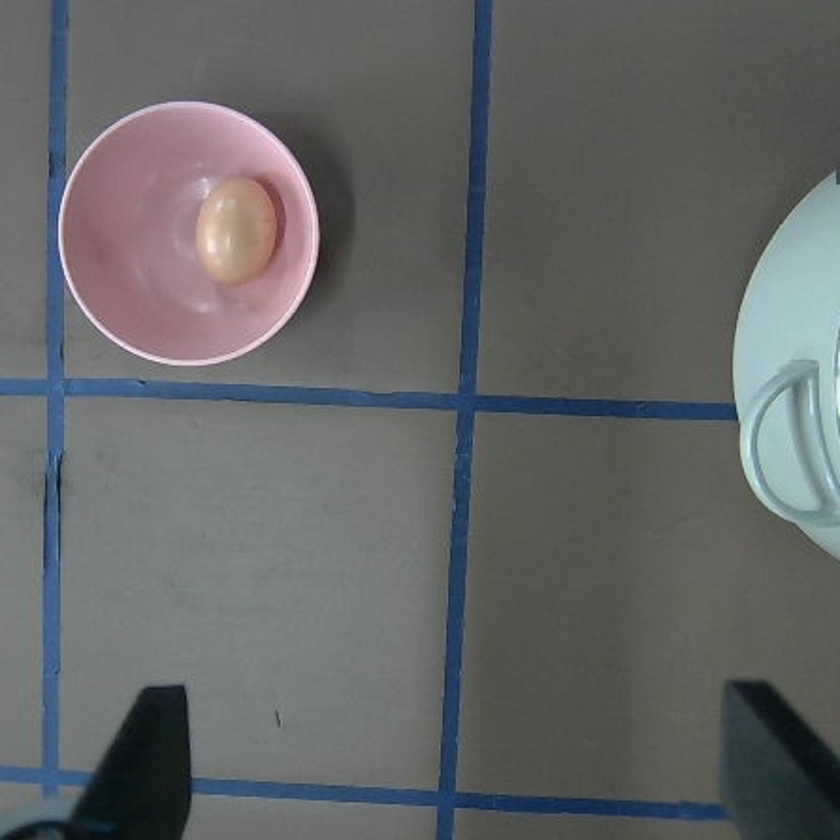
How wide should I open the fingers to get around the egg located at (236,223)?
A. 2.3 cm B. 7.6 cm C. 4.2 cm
C.

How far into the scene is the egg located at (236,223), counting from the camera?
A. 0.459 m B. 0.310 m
A.

